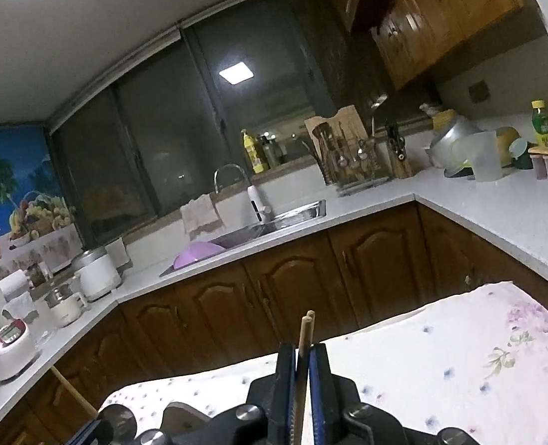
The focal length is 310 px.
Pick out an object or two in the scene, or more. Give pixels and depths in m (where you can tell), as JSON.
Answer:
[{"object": "spoon", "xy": [117, 421], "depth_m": 0.172}, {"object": "wooden chopstick", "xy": [302, 354]}]

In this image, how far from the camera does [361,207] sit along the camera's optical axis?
44.39 inches

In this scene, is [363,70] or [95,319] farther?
[363,70]

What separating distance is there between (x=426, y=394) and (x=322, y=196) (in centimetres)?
139.6

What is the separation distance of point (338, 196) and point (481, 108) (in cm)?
87.1

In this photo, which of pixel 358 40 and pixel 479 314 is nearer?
pixel 479 314

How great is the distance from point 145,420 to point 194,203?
142.2cm

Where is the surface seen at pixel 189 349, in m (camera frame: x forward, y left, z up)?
(1.348, 0.416, -0.596)

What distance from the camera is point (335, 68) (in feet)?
5.417

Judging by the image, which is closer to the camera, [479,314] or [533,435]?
[533,435]

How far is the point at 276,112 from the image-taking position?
176.8 cm

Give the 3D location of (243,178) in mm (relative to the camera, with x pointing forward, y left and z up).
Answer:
(1747, 174, 254)

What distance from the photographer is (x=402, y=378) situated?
31.7 cm

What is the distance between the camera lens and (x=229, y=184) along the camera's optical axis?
1.838m

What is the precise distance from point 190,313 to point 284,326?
42.5cm

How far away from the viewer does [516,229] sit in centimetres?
45.0

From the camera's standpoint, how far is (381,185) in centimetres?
140.0

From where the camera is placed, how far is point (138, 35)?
5.273ft
